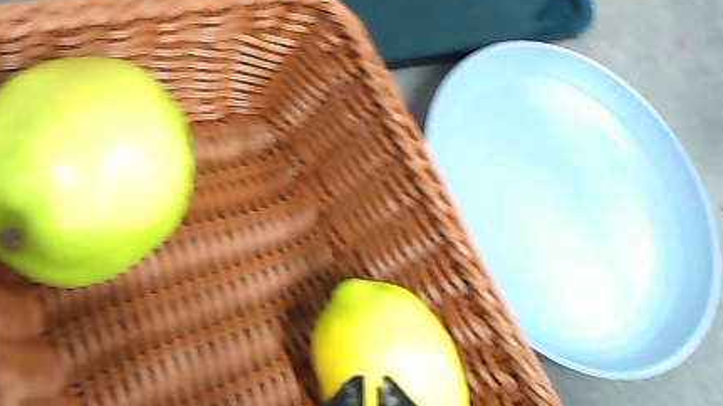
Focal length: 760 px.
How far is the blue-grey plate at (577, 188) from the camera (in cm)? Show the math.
True size ≈ 20.6 cm
Edge pixels: (503, 42), (667, 369)
Size in pixels = √((667 - 503)² + (369 - 42)²) = 366 px
Distance = focal length · true size / size in pixels = 760 · 20.6 / 366 = 42.8 cm
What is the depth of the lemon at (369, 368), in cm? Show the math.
True size ≈ 5.3 cm
Edge pixels: (320, 379), (456, 349)
Size in pixels = √((456 - 320)² + (379 - 349)²) = 139 px
Distance = focal length · true size / size in pixels = 760 · 5.3 / 139 = 29.0 cm
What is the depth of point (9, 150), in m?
0.237
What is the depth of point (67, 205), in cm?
23.9
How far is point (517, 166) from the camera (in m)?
0.442
